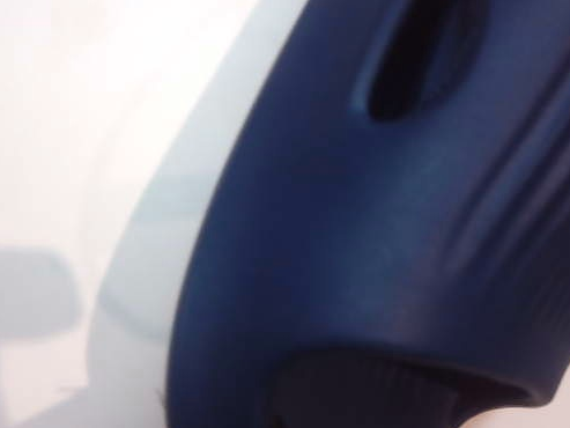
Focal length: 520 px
Is pixel 190,411 or is pixel 98,199 the farther one from the camera?
Pixel 98,199
What's the length of the vector from pixel 146,75 to pixel 177,125? [centimetres] A rough figure will do. Spell it out.
Two centimetres
Next, the distance between pixel 198,96 and pixel 98,199. [centimetres] A rough figure will do. Spell it out.
Five centimetres
Distance of pixel 198,96 from the lens? [centimetres] A rough figure will do. Spell it out.
Eighteen centimetres
Give me the depth of pixel 83,164. [centimetres] A rough figure will do. Spell it out.
Seventeen centimetres
Let me know the depth of pixel 146,75. [centimetres] A rough figure will do. Spell it out.
Eighteen centimetres
